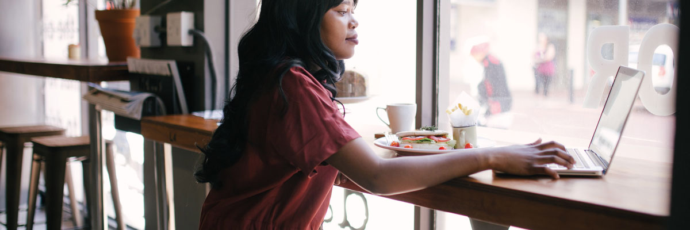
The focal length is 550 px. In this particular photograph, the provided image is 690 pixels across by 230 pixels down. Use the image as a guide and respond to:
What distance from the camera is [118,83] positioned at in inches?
143

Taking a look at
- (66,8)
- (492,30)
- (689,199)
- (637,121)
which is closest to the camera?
(689,199)

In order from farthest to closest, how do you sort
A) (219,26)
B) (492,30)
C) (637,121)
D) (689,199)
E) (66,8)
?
(66,8), (219,26), (492,30), (637,121), (689,199)

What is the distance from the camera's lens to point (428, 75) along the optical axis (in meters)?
1.81

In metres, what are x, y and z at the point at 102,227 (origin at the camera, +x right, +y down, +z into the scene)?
(-1.20, 0.56, 2.70)

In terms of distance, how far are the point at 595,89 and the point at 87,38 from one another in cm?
346

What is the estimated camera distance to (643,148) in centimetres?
137

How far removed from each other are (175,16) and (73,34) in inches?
80.8

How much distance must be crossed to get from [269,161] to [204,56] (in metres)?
1.42

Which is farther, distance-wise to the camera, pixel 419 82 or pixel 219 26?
pixel 219 26

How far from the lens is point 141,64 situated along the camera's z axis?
2.50 metres

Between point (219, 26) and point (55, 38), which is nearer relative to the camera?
point (219, 26)

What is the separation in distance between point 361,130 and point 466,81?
0.37 metres

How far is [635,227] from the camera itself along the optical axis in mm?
834

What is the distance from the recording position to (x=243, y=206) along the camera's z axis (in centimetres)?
118

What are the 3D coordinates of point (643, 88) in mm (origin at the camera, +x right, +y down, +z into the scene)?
(723, -65, 1327)

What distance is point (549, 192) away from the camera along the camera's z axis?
0.95 metres

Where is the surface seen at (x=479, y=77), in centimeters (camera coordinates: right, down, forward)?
(43, -12, 173)

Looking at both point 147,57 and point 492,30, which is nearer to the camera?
point 492,30

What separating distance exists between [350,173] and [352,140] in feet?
0.22

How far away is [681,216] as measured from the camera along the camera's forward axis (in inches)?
21.8

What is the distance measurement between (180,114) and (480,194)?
1.60 metres

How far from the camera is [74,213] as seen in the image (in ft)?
11.1
